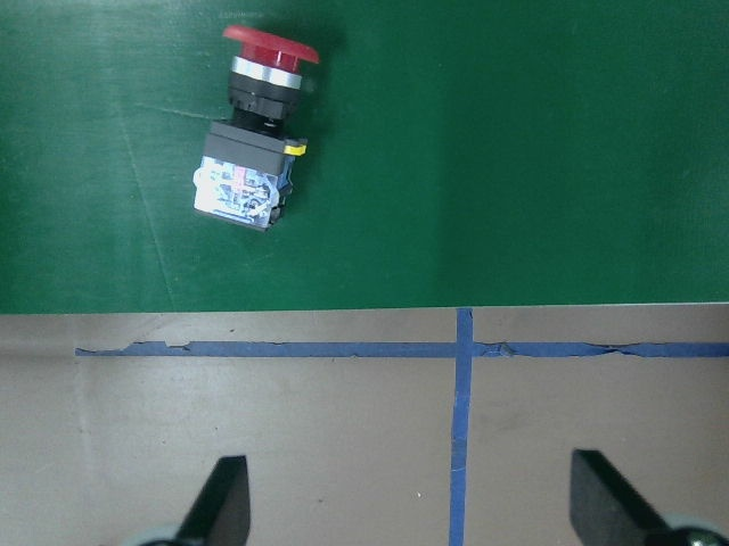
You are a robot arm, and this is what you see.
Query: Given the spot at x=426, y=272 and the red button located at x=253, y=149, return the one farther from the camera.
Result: the spot at x=426, y=272
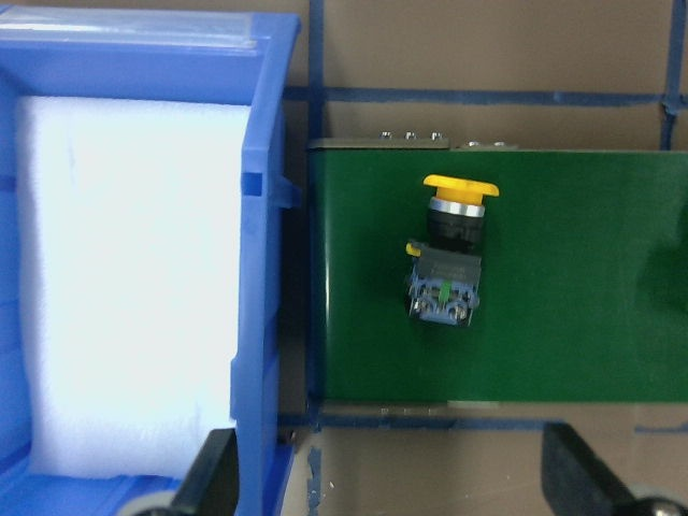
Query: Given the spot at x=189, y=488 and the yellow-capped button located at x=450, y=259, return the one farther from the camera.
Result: the yellow-capped button located at x=450, y=259
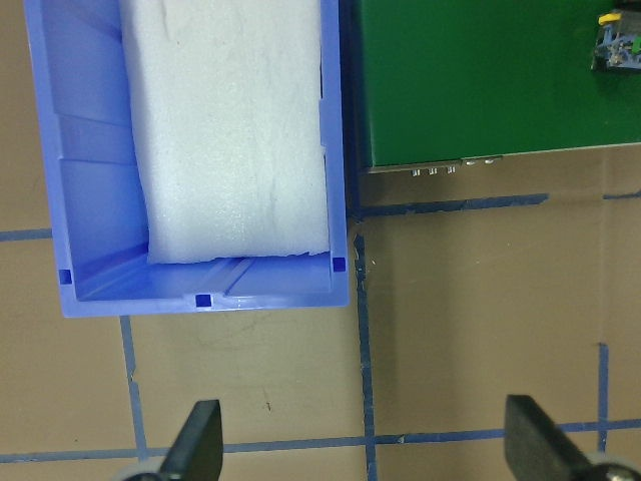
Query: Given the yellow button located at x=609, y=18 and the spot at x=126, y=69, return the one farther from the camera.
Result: the spot at x=126, y=69
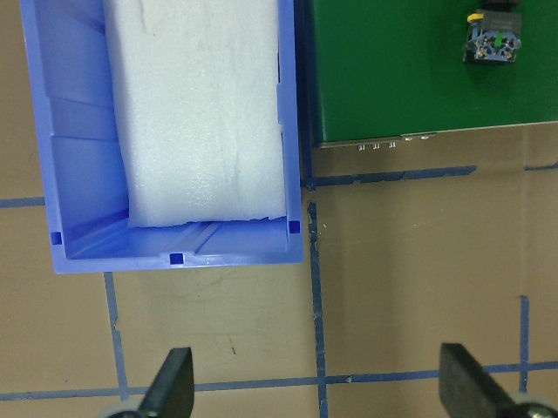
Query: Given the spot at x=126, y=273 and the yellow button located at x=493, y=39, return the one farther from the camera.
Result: the spot at x=126, y=273
